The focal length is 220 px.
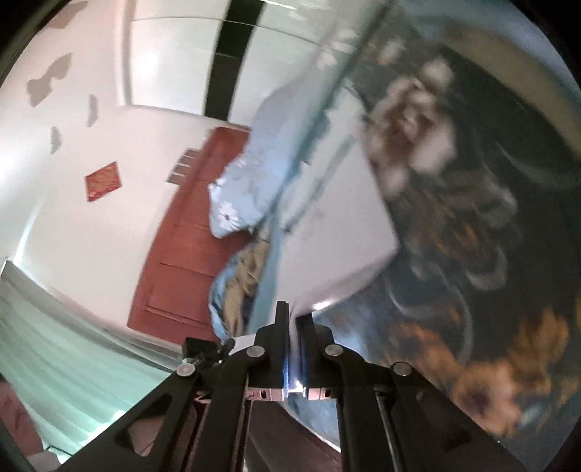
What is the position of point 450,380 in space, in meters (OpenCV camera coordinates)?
(0.082, 0.068, 0.075)

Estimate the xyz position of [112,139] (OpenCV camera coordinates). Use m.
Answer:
(-1.755, -1.072, 1.475)

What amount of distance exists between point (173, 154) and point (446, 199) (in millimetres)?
2056

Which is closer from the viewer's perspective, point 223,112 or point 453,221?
point 453,221

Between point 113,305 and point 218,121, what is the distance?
6.353ft

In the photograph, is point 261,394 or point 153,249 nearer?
point 261,394

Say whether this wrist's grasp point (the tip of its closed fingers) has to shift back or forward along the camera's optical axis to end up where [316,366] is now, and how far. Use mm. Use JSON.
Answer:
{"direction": "back", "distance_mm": 56}

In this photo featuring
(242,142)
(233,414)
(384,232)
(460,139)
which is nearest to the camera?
(233,414)

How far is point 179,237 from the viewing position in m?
1.237

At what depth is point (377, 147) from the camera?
8.27 inches

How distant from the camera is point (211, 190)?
1.259 m

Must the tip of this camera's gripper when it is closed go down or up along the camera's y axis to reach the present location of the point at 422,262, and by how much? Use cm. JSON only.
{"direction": "up", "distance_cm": 2.7}

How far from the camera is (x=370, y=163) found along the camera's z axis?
0.219m

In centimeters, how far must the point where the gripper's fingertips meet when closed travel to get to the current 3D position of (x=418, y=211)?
10.8

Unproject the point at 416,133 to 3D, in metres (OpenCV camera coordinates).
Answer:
(0.107, -0.097, 0.146)

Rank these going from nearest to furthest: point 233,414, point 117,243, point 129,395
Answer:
1. point 233,414
2. point 129,395
3. point 117,243

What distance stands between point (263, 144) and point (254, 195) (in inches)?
13.29

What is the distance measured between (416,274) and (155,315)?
1260 millimetres

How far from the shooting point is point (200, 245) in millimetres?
1245

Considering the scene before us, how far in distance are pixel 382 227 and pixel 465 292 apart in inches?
3.72

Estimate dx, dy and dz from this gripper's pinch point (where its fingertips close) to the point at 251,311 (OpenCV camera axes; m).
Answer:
(-0.129, 0.177, 0.586)

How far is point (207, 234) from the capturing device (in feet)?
4.213

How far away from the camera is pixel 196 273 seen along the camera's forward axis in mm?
1170

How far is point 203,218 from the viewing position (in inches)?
52.14

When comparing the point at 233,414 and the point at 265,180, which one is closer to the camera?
the point at 233,414

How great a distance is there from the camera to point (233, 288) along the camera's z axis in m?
0.763

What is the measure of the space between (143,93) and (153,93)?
0.482ft
